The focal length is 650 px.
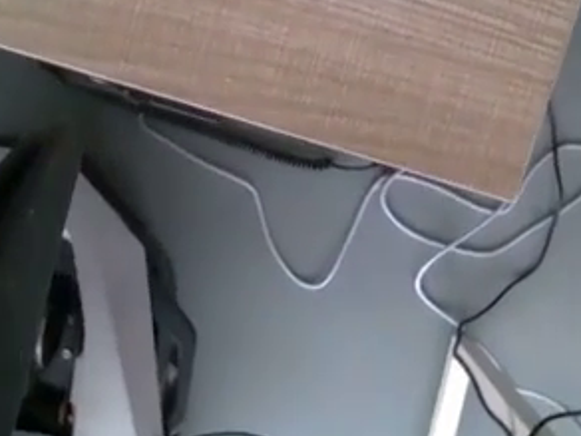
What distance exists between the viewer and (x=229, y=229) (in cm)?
104.2

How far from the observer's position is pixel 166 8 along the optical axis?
0.977 ft

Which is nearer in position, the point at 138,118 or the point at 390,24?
the point at 390,24

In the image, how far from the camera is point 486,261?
1.08m

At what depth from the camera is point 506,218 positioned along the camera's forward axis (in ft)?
3.53

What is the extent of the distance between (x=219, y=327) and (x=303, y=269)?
0.16m

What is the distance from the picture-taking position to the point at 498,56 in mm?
316

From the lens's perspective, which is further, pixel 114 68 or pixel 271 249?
pixel 271 249

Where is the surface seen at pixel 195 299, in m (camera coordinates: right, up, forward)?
(-0.153, -0.129, 1.058)

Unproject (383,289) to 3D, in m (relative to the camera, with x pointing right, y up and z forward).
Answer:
(0.149, -0.115, 1.075)

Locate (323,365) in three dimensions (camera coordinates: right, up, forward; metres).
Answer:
(0.053, -0.239, 1.090)

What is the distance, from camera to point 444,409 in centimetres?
110.1

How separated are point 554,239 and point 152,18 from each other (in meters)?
0.94

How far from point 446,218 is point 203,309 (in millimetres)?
419

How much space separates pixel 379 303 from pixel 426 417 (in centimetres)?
21.2

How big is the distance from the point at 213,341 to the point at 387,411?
0.31 meters

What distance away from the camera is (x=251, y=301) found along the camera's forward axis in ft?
3.49

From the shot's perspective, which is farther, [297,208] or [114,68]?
[297,208]

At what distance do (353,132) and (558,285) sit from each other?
902mm

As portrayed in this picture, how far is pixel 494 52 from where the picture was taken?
315 mm

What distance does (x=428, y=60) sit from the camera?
1.024ft
